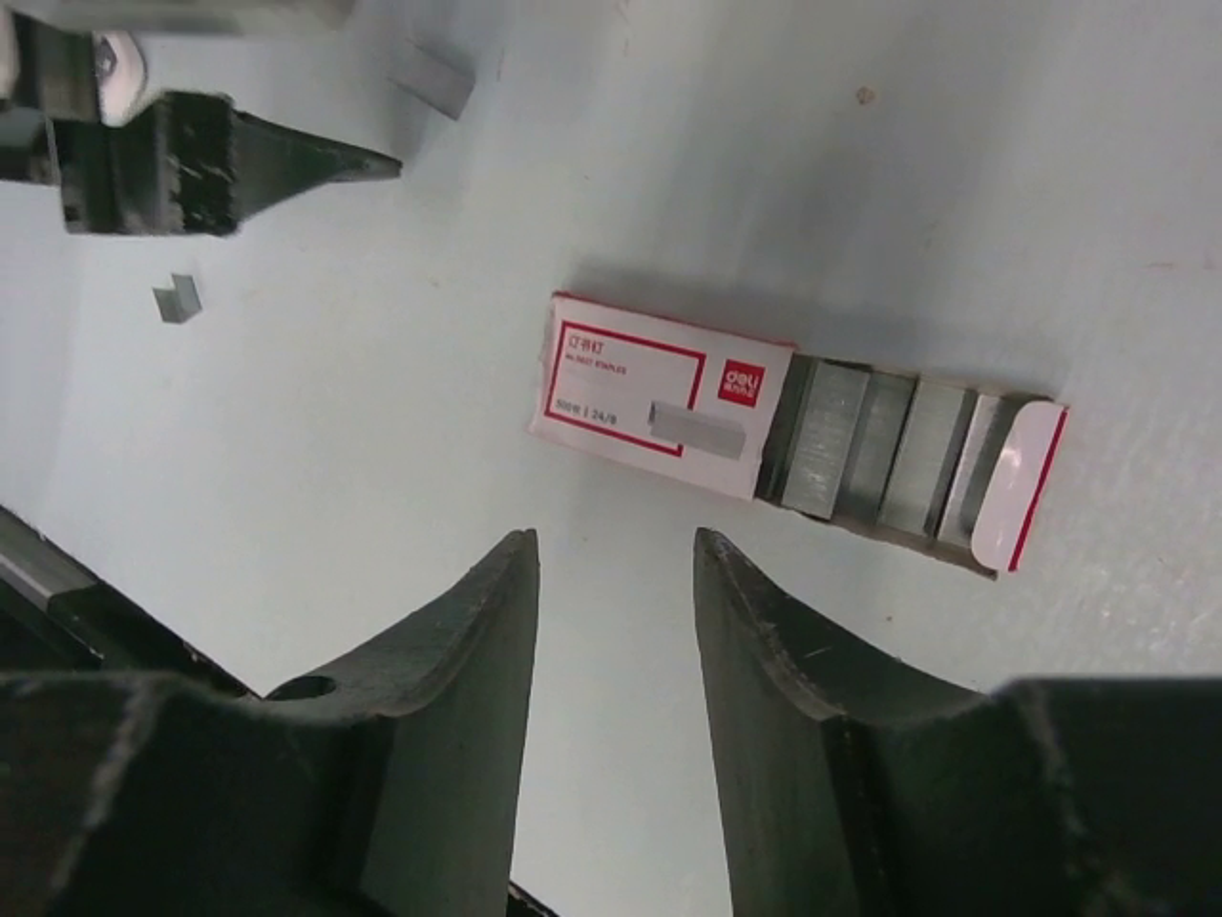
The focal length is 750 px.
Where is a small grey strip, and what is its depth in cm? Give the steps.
Location: (711, 434)
Edges: (650, 417), (746, 444)
Apparent size = sqrt((746 - 650)^2 + (444 - 417)^2) = 100 px
Real size ≈ 2.5 cm
Depth = focal length * real size / apparent size = 750 * 2.5 / 100 = 18.8 cm
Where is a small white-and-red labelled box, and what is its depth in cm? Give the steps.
Location: (930, 467)
Edges: (542, 383), (1040, 491)
Apparent size = sqrt((1040 - 542)^2 + (491 - 383)^2) = 510 px
Real size ≈ 12.1 cm
Depth = focal length * real size / apparent size = 750 * 12.1 / 510 = 17.8 cm
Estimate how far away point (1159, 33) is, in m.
0.15
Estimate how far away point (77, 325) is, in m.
0.31
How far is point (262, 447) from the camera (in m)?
0.27
